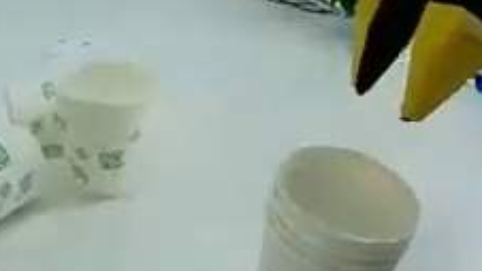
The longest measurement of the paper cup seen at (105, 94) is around 0.10 m.
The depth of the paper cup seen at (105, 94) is 0.31 m.
